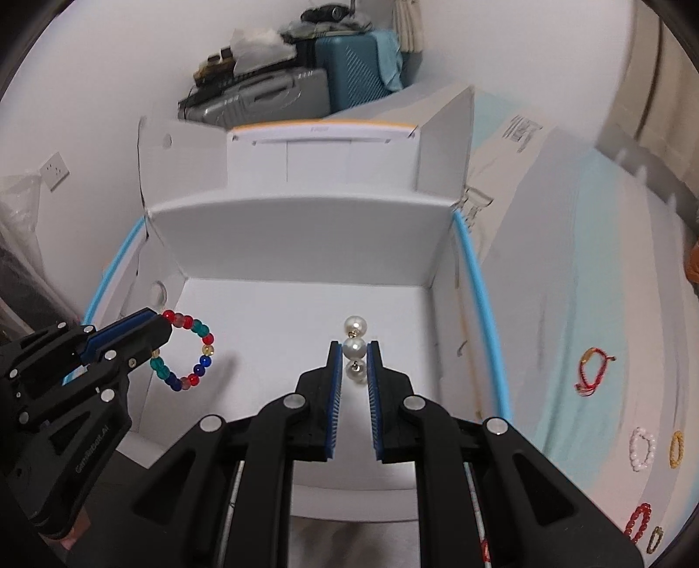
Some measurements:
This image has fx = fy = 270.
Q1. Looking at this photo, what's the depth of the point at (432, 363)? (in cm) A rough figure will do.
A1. 26 cm, roughly.

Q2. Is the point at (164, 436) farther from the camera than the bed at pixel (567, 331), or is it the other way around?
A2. That's the bed at pixel (567, 331).

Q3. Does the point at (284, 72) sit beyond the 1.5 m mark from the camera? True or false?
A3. False

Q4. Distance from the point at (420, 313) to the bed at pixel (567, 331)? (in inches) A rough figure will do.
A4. The distance is about 8 in.

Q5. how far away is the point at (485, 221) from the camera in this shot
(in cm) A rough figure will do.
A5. 40 cm.

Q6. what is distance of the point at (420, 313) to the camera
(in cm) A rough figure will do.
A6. Maybe 29 cm.

